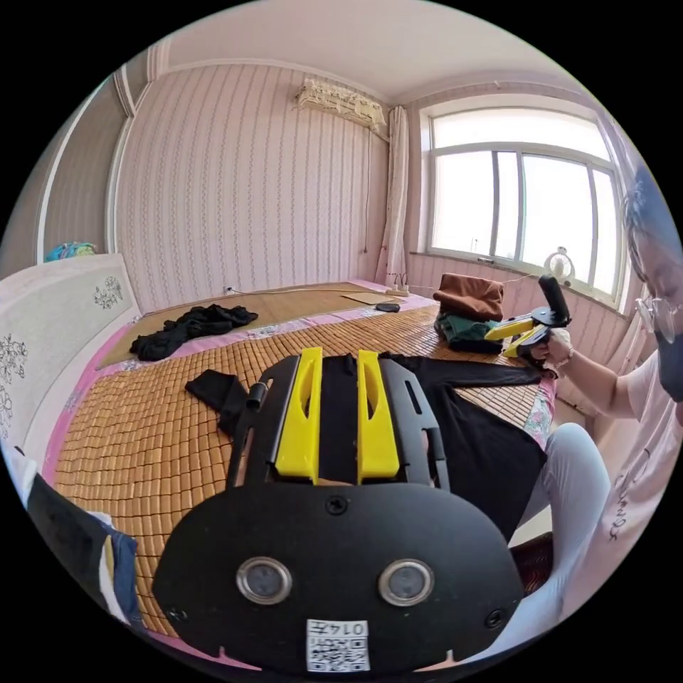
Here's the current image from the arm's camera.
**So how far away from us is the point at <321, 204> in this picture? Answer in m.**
The depth is 1.746 m.

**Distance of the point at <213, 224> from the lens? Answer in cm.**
Depth: 129.2 cm.

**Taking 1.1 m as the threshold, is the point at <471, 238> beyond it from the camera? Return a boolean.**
True

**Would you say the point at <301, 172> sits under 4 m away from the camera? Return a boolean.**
True

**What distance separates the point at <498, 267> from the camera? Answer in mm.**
Estimated at 1470 mm.

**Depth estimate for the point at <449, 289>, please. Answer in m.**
It's about 0.859 m away.

